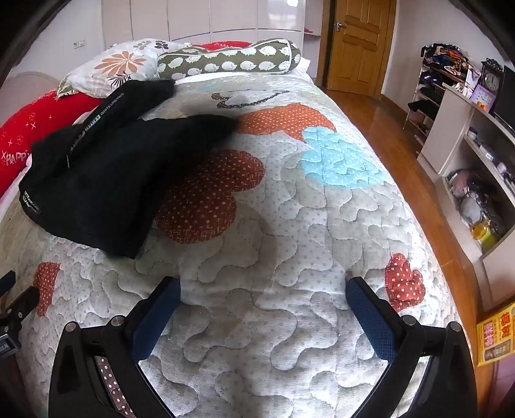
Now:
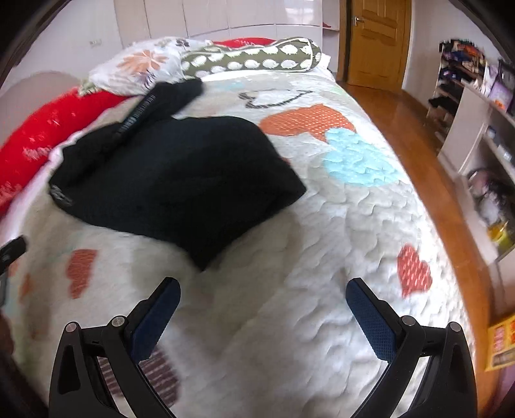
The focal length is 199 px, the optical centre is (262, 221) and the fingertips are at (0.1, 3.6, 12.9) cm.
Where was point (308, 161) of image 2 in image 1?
[282, 162]
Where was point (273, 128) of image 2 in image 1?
[245, 127]
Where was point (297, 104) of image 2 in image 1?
[272, 103]
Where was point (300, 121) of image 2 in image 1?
[275, 119]
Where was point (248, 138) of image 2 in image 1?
[217, 138]
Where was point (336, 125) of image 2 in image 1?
[314, 124]
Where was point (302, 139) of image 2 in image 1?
[275, 138]
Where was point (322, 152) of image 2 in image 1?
[298, 152]
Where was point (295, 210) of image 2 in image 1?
[268, 216]
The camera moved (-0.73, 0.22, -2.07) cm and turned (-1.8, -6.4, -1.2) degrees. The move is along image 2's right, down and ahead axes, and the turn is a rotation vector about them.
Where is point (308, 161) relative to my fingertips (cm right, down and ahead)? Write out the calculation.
Match in image 1: (282, 162)
Lens distortion: small
With the camera's turn undone = (282, 162) rotated by (1.8, 6.4, 1.2) degrees = (306, 155)
Shift in y = 155 - 161 = -6 px, too small to triangulate
Depth ≈ 17.7 cm
Right of the camera ≈ 4.3 cm
Down from the camera ≈ -5.6 cm
Offset = (right, down, depth) - fingertips = (4.3, -5.6, 17.7) - (0.1, 3.6, 12.9) = (4.2, -9.2, 4.8) cm
If I closed now, would that point be between the fingertips? no
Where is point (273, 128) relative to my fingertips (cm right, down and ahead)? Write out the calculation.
Match in image 1: (245, 127)
Lens distortion: small
With the camera's turn undone = (245, 127) rotated by (1.8, 6.4, 1.2) degrees = (269, 119)
Shift in y = 119 - 128 = -9 px, too small to triangulate
Depth ≈ 20.7 cm
Right of the camera ≈ 1.2 cm
Down from the camera ≈ -10.6 cm
Offset = (right, down, depth) - fingertips = (1.2, -10.6, 20.7) - (0.1, 3.6, 12.9) = (1.1, -14.2, 7.8) cm
If I closed now, would that point be between the fingertips? no
